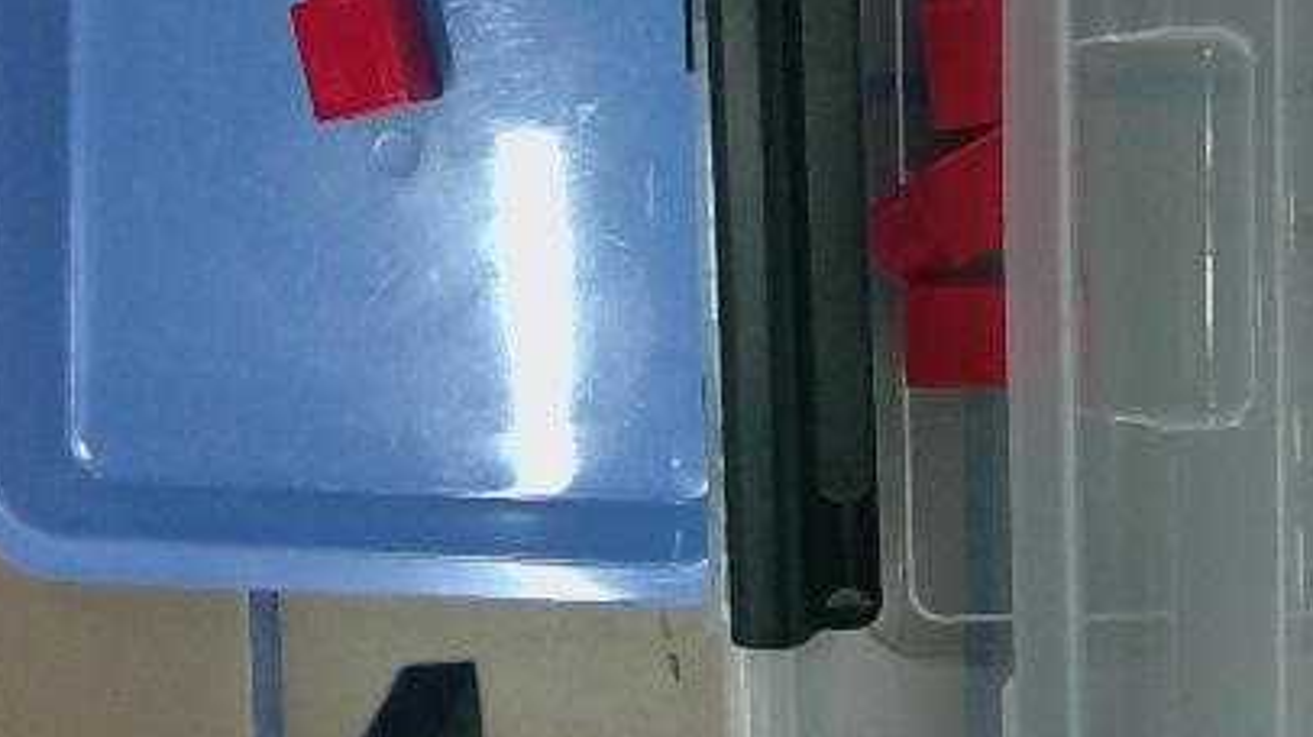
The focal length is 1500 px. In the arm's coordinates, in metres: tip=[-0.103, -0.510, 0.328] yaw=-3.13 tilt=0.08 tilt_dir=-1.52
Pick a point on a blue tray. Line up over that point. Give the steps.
Blue tray: at (130, 337)
Where the gripper would land: (881, 393)
Offset right in the image ≈ -0.243 m
Offset up in the image ≈ -0.011 m (measured in the arm's xy plane; from this camera angle, the point appears above the landing spot)
Image right, in the arm's axes = (cos(yaw), sin(yaw)) = (cos(-3.13), sin(-3.13)) = (-1.000, -0.012)
Image up, in the arm's axes = (-sin(yaw), cos(yaw)) = (0.012, -1.000)
Move = offset right * image right + offset up * image up = -0.243 * (-1.000, -0.012) + (-0.011) * (0.012, -1.000) = (0.243, 0.014) m
New position = tip + move = (-0.103, -0.510) + (0.243, 0.014) = (0.140, -0.496) m
Distance to move = sqrt(0.243^2 + 0.014^2) = 0.243 m
Lined up already (within 0.02 m)? 0.243 >= 0.02, so no
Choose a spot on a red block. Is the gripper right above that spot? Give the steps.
Red block: at (357, 24)
Where the gripper would land: (881, 393)
Offset right in the image ≈ -0.157 m
Offset up in the image ≈ 0.090 m
Image right, in the arm's axes = (cos(yaw), sin(yaw)) = (cos(-3.13), sin(-3.13)) = (-1.000, -0.012)
Image up, in the arm's axes = (-sin(yaw), cos(yaw)) = (0.012, -1.000)
Move = offset right * image right + offset up * image up = -0.157 * (-1.000, -0.012) + 0.090 * (0.012, -1.000) = (0.158, -0.088) m
New position = tip + move = (-0.103, -0.510) + (0.158, -0.088) = (0.055, -0.598) m
Distance to move = sqrt(0.158^2 + (-0.088)^2) = 0.181 m
Lined up (within 0.02 m)? 0.181 >= 0.02, so no
